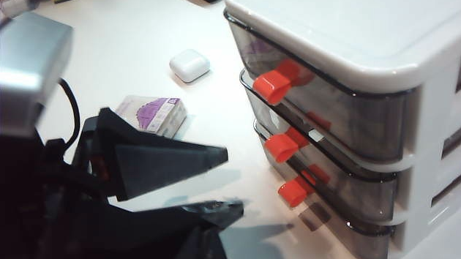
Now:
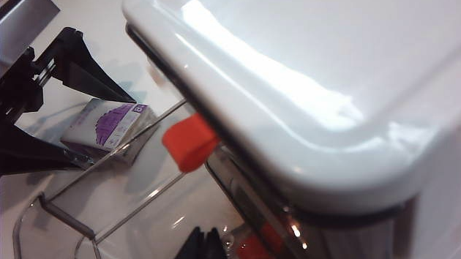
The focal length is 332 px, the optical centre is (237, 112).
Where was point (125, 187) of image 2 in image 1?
hidden
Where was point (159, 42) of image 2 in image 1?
[256, 17]
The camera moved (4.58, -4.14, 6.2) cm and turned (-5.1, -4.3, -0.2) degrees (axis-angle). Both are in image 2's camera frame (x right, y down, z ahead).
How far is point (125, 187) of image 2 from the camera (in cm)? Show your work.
Same point in image 1: hidden, so can't triangulate
Estimated depth ≈ 28.1 cm
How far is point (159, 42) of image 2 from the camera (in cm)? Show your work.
Same point in image 1: (256, 17)
Lens distortion: small
Without the rotation = (256, 17) rotated by (5.1, 4.3, 0.2) degrees = (283, -17)
Parallax in x = 283 - 159 = 124 px
Pixels from centre = 283 - 237 = 46 px
Depth = (focal length * move right - pixels from centre * move ahead) / parallax = (332 * 4.58 - 46 * 6.2) / 124 = (1520.56 - 285.2) / 124 = 1235.36 / 124 = 10.0 cm
